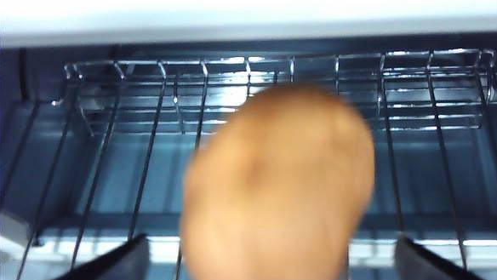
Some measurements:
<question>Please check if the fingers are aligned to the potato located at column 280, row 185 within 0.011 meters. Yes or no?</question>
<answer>No</answer>
